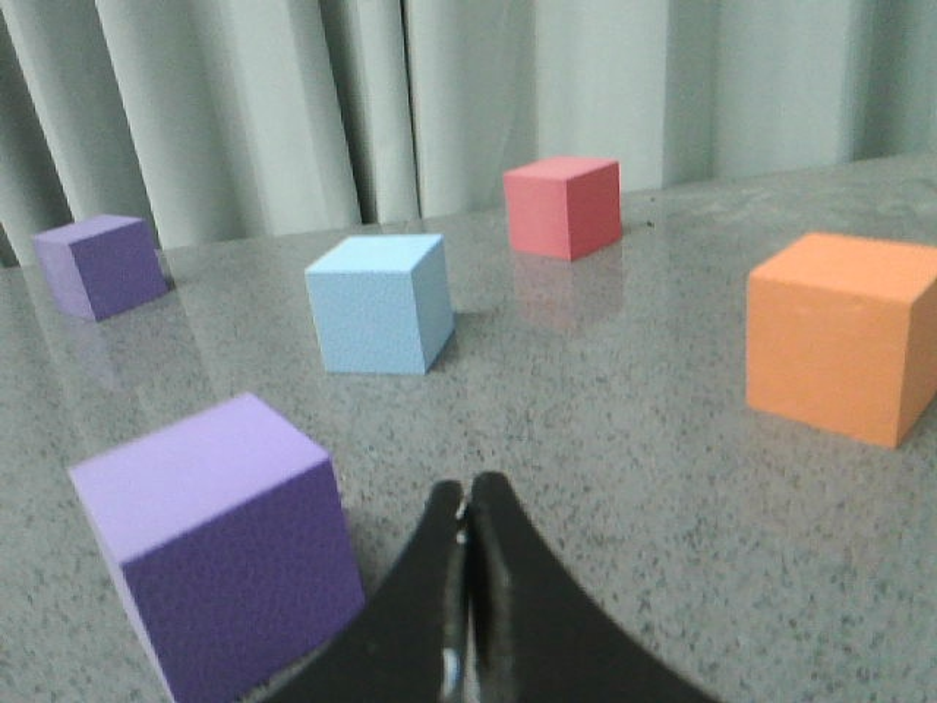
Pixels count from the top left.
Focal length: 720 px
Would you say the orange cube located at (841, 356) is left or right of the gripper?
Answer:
Right, I think.
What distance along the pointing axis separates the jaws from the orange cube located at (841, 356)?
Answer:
16 cm.
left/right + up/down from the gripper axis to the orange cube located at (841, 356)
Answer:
It's 14 cm to the right and 4 cm down in the gripper's frame.
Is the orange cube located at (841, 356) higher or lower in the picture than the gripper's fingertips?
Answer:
The orange cube located at (841, 356) is higher in the picture.
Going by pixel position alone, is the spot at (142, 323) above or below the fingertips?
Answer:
In the picture, the spot at (142, 323) is above the fingertips.
